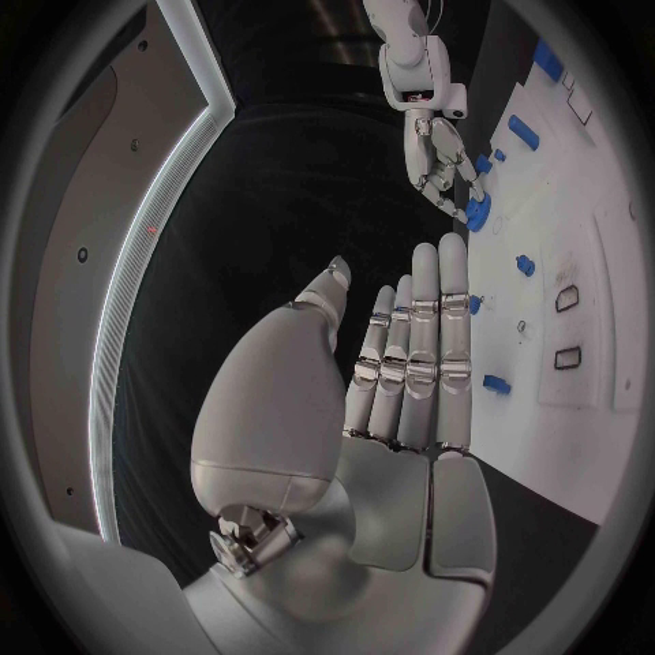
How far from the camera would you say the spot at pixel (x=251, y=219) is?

From the lens, the spot at pixel (x=251, y=219) is about 71.3 centimeters away.

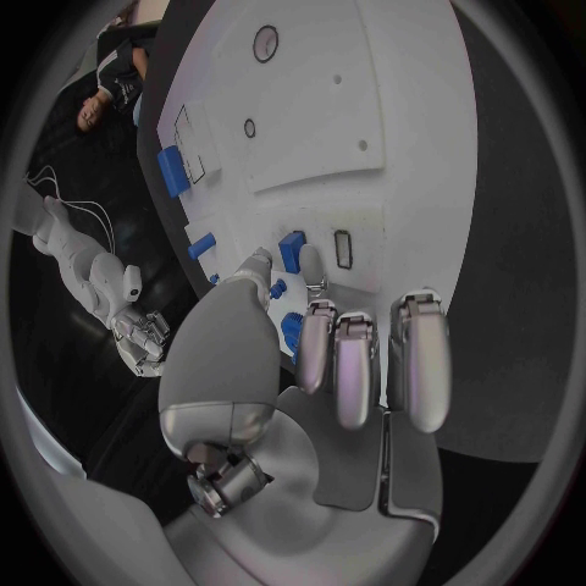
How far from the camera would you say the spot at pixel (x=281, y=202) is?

From the lens, the spot at pixel (x=281, y=202) is about 12.7 centimeters away.

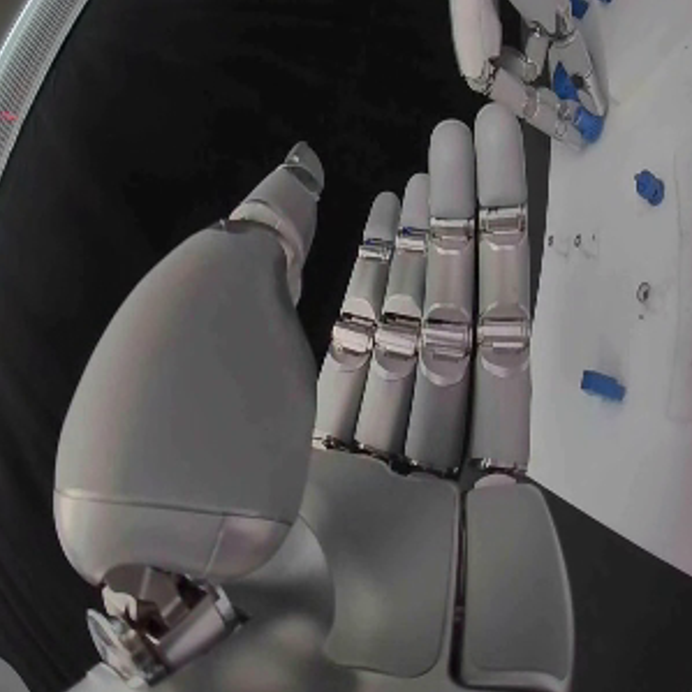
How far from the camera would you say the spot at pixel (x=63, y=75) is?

From the lens, the spot at pixel (x=63, y=75) is about 59.3 centimeters away.

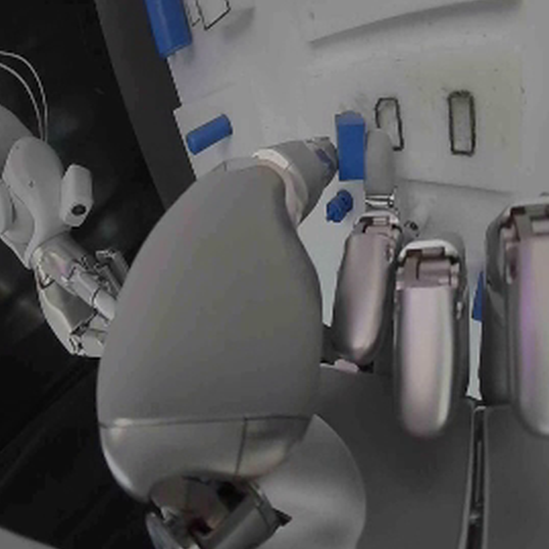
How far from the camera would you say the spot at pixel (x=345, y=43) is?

From the lens, the spot at pixel (x=345, y=43) is about 11.8 centimeters away.

